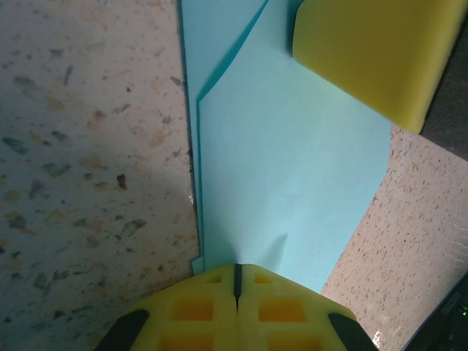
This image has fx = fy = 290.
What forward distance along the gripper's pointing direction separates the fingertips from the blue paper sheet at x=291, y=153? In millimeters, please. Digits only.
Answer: 21
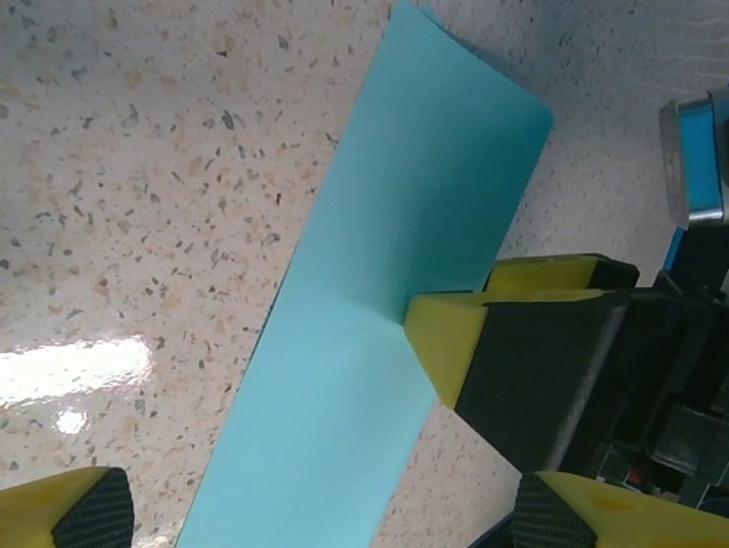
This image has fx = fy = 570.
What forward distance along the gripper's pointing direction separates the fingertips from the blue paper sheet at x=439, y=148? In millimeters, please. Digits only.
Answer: 146
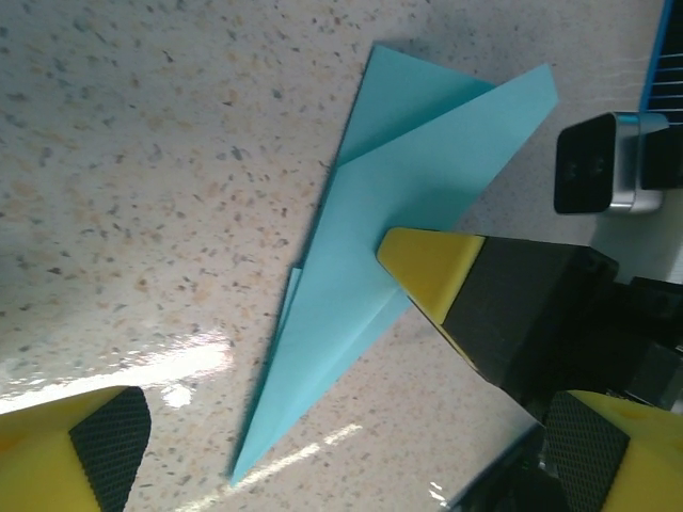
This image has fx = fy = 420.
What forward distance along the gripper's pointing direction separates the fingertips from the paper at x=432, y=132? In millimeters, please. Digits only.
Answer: 123
